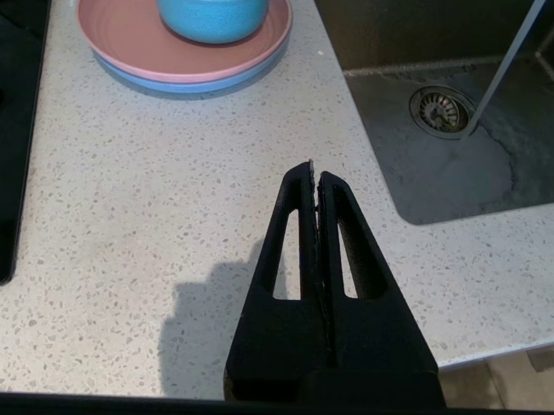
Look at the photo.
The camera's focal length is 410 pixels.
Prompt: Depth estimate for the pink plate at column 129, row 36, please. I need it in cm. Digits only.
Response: 35.9

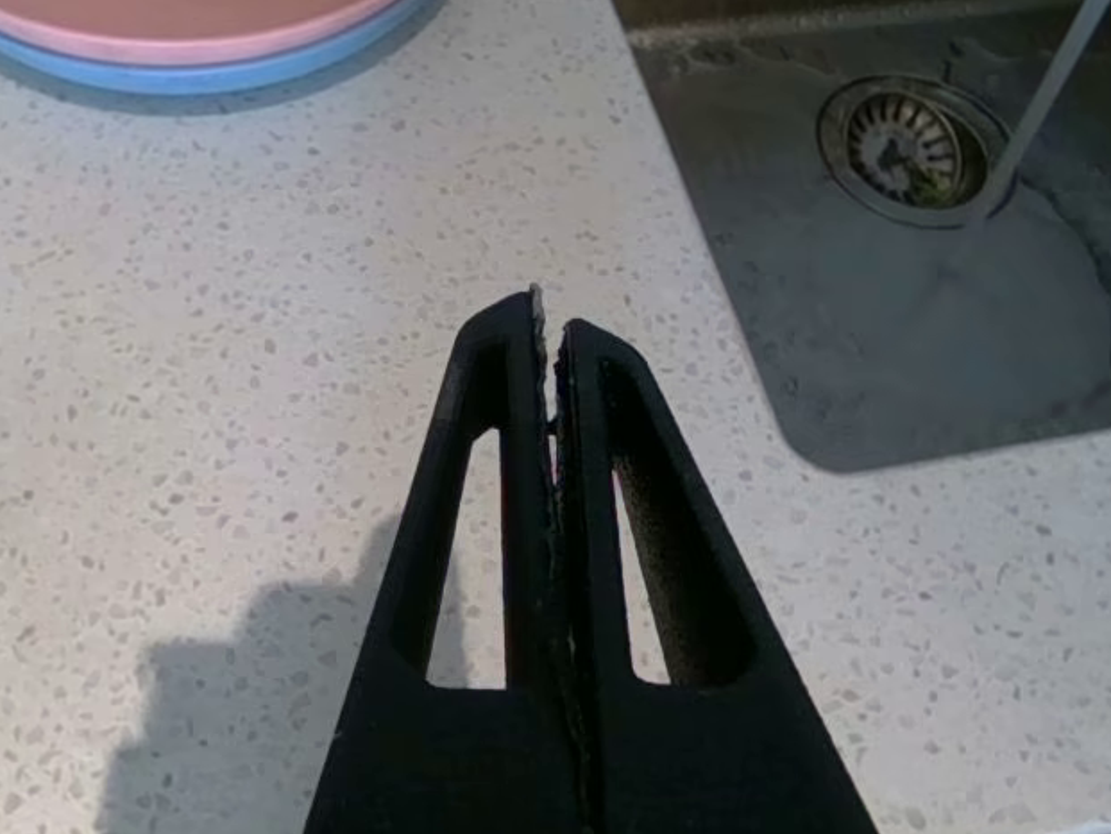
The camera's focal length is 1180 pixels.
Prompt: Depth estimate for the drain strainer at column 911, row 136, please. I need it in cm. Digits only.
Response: 65.9

